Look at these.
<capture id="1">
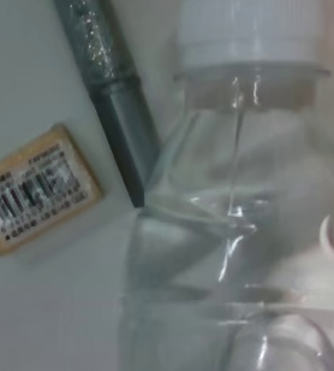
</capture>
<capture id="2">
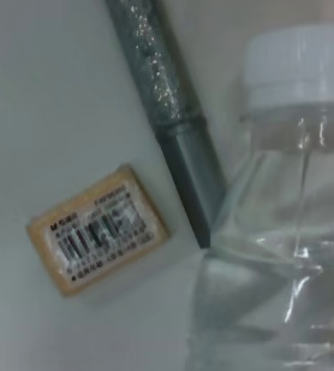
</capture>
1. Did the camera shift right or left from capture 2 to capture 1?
right
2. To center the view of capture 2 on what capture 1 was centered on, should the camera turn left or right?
right
